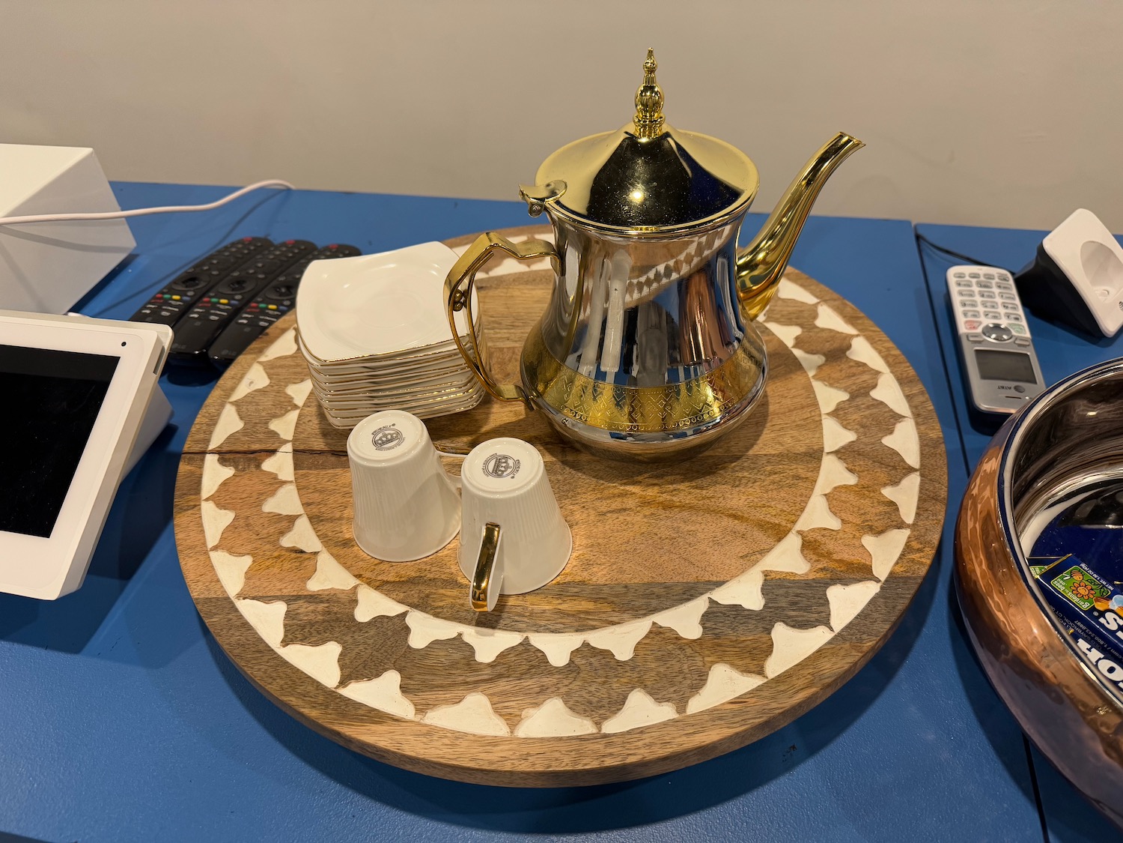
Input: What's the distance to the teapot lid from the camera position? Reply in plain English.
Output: Close to 48.9 cm.
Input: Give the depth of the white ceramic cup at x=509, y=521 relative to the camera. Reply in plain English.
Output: Looks like 49.0 cm.
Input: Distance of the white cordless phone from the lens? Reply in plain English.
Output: The white cordless phone sits about 71.2 cm away.
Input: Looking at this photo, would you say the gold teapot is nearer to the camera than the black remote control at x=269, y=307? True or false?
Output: true
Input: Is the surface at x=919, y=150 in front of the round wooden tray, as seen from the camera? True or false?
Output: false
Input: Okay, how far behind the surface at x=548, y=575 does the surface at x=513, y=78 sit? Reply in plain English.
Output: The surface at x=513, y=78 is farther by 44.6 cm.
